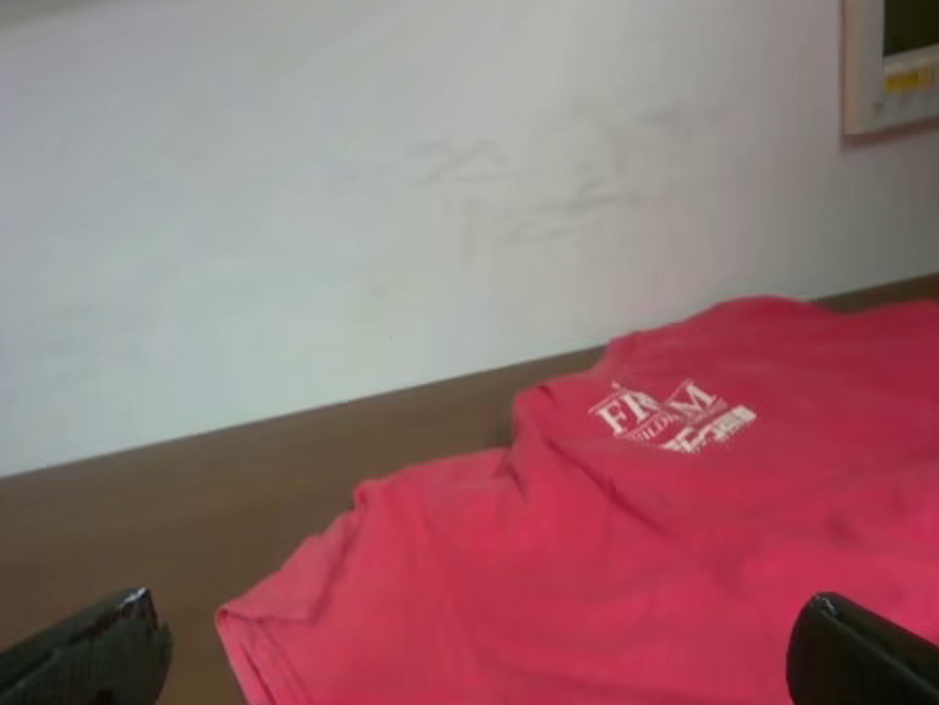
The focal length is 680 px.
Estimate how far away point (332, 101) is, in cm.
55.2
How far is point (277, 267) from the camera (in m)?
0.606
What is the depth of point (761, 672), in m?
0.291
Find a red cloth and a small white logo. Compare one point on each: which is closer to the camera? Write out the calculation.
Red cloth: at (889, 454), depth ~ 39.2 cm
Small white logo: at (694, 420), depth ~ 46.8 cm
Depths: 39.2 < 46.8
Answer: red cloth
